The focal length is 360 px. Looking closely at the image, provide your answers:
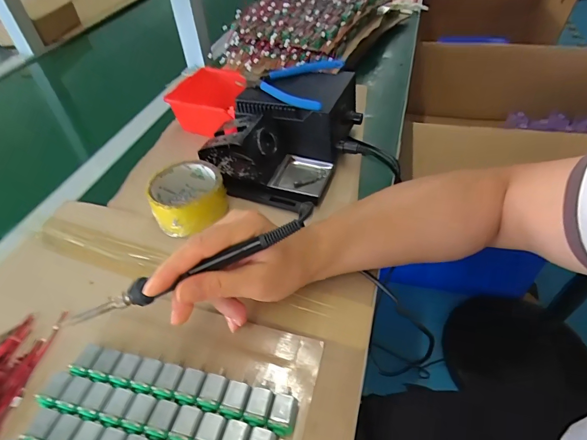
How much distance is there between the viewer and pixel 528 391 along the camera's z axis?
91.4 cm

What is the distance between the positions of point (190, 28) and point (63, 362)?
0.62 m

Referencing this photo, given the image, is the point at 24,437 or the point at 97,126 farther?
the point at 97,126

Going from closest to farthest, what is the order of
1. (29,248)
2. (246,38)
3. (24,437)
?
(24,437), (29,248), (246,38)

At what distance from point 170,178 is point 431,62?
92.5 cm

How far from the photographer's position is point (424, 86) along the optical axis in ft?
3.75

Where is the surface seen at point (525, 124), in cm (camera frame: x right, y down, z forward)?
(71.7, -29.5, 112.5)

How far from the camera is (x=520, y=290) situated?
118.4 centimetres

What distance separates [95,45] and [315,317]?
3.613 feet

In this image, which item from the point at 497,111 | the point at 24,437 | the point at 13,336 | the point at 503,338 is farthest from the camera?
the point at 497,111

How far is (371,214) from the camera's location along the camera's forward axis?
0.38m

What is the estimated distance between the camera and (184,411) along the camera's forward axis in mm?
282

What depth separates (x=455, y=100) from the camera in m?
1.17

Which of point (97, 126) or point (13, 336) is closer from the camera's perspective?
point (13, 336)

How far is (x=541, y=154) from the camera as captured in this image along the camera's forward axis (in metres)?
0.74

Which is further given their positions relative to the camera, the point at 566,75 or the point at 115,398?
the point at 566,75

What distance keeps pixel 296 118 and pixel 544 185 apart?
278 millimetres

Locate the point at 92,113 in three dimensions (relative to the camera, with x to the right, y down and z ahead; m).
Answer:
(-0.563, -0.298, 1.021)

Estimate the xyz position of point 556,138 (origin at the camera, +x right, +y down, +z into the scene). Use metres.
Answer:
(0.512, -0.159, 0.709)

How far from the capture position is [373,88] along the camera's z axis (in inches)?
25.16

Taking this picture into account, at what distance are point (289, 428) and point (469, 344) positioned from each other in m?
0.91

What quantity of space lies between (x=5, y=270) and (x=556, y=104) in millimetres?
1423

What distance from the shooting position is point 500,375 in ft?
3.12
